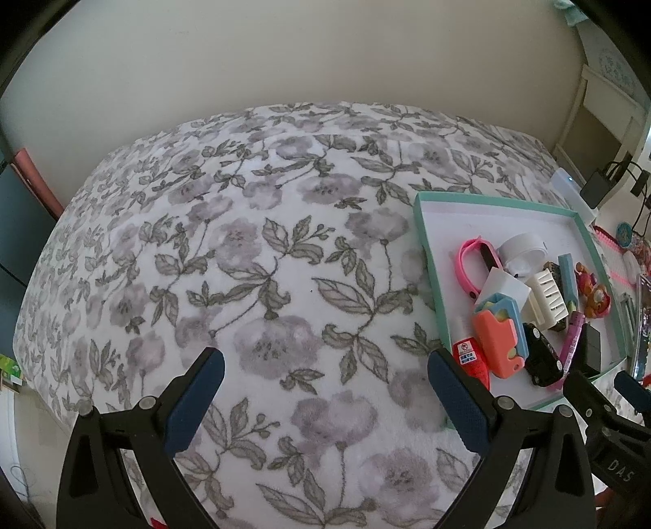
depth of the surface at (261, 270)
In inches, please. A rough figure will do.
It's about 10 in away.

In this picture, how far from the camera is the surface at (354, 300) (inches)? A rough figure will do.
I'd say 9 in.

The surface at (410, 169) from the surface at (354, 300), distance (inches)? A rough figure will do.
Straight line: 8 in.

Along the viewing direction, how far away is the surface at (414, 289) (inches)? A rough figure will do.
Approximately 9 in.

Tell me how far into the scene the surface at (485, 197) sits, measured from the camera. In inches, please. A rough figure will do.
9 in, roughly.

Need to know if the surface at (410, 169) is further from the camera than the surface at (433, 287).
Yes

how about the surface at (216, 180), is it farther than 30 in from the camera
No

